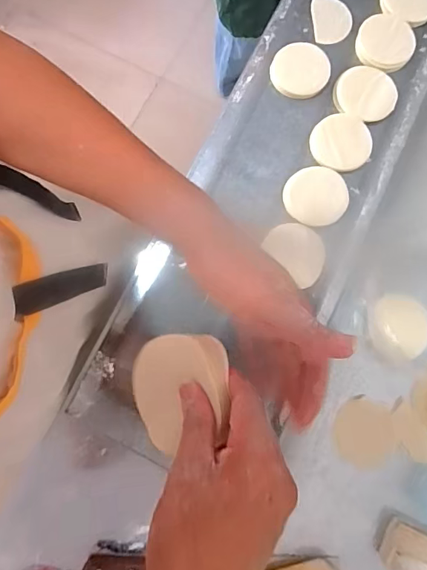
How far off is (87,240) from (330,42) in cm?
49.0

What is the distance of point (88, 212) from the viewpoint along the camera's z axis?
2.160 feet

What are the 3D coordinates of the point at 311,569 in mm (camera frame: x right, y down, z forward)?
(125, 350, 649)

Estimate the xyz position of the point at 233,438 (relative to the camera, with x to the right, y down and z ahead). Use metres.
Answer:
(0.013, 0.093, 0.307)

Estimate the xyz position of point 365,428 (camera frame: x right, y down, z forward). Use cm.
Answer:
(20.8, 18.4, 65.0)

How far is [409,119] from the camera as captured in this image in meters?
0.638

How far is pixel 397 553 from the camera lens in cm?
63.7

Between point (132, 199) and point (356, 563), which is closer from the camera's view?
point (132, 199)

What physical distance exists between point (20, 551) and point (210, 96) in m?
1.368

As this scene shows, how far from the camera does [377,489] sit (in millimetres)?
656

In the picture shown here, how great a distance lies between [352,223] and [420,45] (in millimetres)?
316

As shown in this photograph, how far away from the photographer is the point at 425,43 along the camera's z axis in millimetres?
640

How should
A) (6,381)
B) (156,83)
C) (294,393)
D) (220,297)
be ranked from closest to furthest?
(220,297)
(294,393)
(6,381)
(156,83)

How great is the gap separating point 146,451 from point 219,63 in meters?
1.110

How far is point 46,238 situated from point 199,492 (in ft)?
1.215

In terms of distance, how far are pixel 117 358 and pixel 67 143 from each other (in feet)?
1.245

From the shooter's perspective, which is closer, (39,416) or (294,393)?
(294,393)

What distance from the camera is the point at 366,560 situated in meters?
0.671

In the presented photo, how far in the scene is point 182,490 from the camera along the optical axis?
0.978 ft

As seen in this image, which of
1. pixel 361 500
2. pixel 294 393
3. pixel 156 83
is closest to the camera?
pixel 294 393

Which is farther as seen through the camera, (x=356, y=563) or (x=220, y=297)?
(x=356, y=563)

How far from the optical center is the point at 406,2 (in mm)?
624

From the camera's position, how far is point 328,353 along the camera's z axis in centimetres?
31.3
